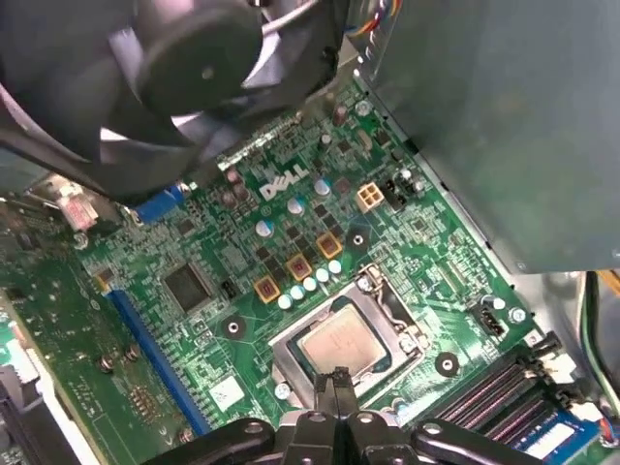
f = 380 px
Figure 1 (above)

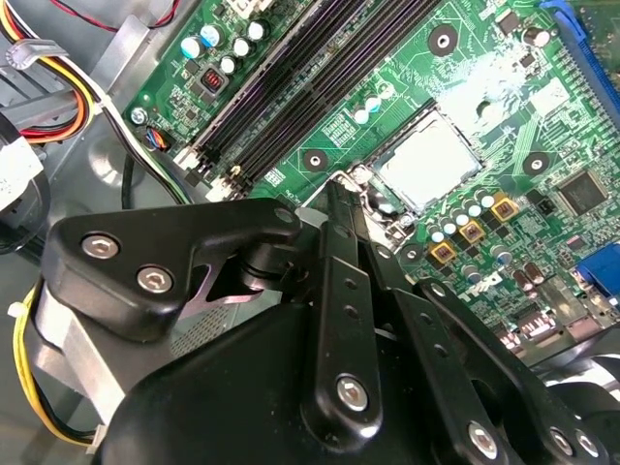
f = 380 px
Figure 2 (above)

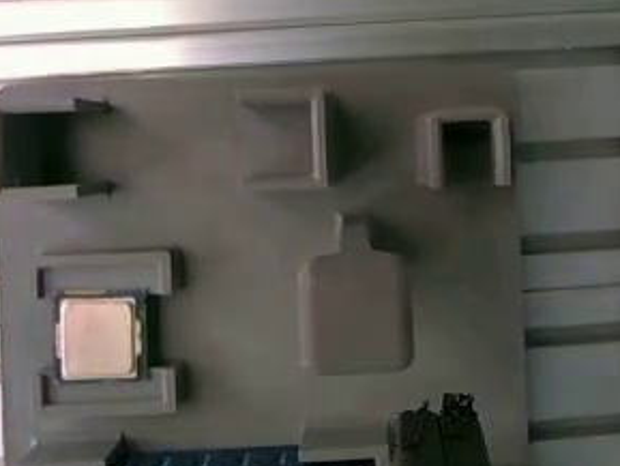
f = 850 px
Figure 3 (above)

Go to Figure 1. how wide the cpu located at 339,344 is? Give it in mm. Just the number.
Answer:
32
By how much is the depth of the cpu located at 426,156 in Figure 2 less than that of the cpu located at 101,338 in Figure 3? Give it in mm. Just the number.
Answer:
159
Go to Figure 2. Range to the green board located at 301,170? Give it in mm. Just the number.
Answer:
191
